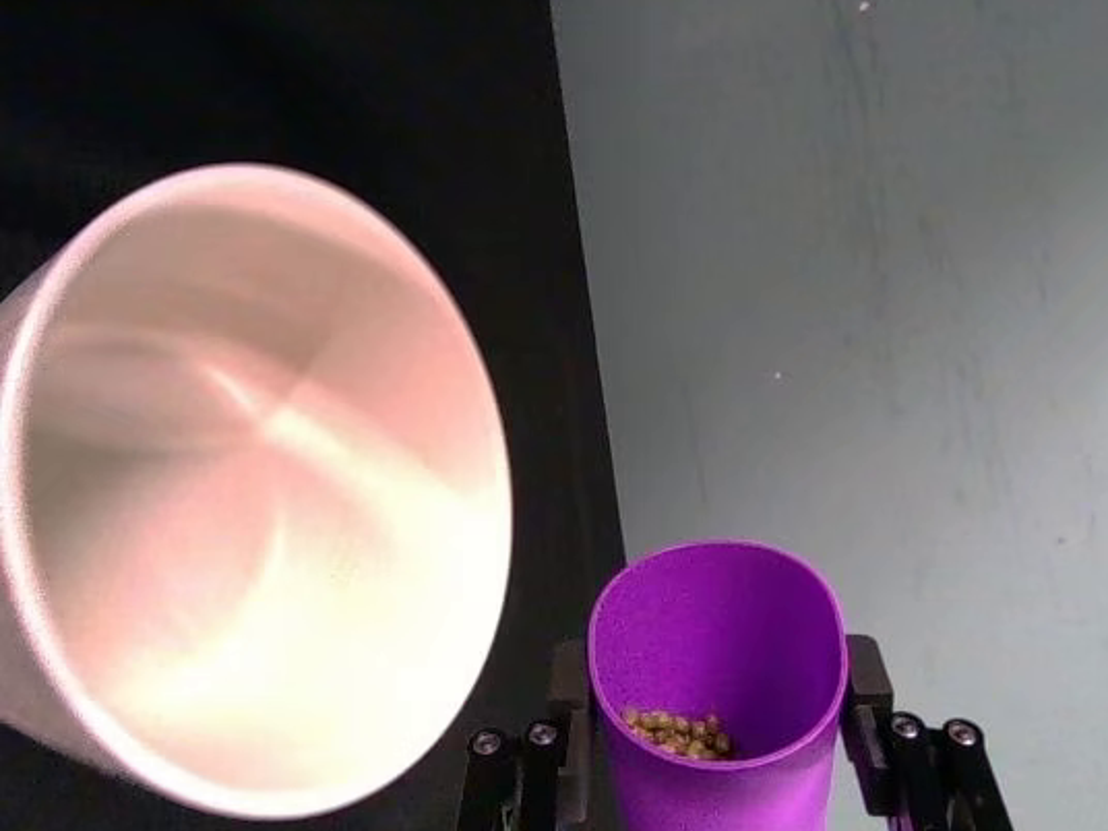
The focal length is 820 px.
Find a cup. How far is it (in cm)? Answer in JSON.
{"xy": [255, 474], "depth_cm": 22.9}
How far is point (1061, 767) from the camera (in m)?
0.634
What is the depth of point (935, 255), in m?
0.697
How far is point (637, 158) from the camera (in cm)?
80.9
